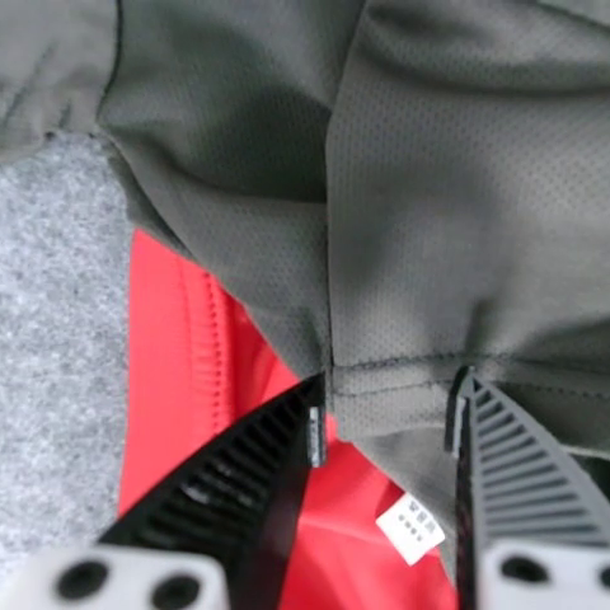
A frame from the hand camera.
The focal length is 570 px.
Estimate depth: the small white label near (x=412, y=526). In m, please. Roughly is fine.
About 0.15 m from the camera.

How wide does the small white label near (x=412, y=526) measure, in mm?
13 mm wide.

